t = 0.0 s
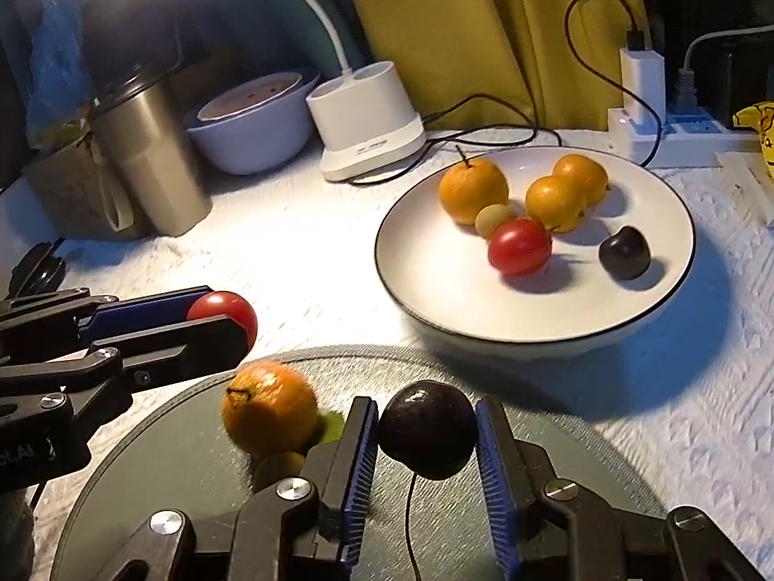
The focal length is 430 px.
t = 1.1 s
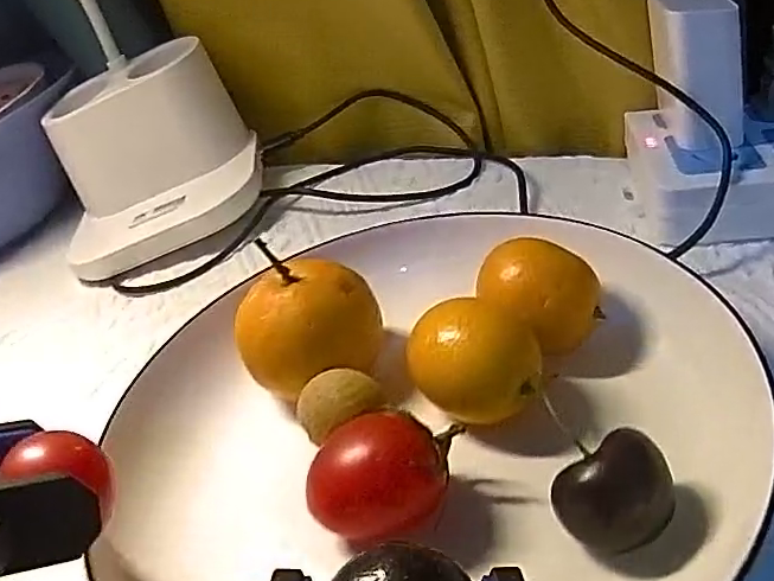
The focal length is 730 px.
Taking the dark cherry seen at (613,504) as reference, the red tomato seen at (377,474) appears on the left side in the photo.
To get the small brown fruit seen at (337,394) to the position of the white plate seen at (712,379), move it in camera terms 9.6 centimeters right, 0.4 centimeters up and 1.5 centimeters back.
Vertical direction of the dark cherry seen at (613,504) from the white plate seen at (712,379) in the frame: down
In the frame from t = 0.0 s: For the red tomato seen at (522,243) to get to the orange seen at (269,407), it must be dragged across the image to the left.
